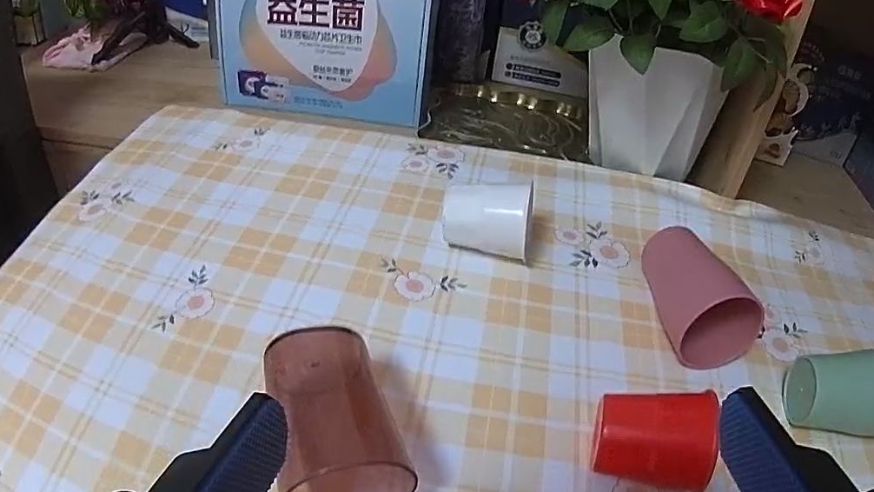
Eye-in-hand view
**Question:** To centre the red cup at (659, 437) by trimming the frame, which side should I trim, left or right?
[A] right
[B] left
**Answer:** B

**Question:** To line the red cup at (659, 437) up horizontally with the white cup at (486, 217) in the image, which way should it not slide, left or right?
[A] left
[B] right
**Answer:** B

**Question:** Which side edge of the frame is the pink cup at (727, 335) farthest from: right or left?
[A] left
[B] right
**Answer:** A

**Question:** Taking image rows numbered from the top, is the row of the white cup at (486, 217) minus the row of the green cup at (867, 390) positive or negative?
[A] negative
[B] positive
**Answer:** A

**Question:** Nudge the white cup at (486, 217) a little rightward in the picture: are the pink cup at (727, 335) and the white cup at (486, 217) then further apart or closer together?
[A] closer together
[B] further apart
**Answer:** A

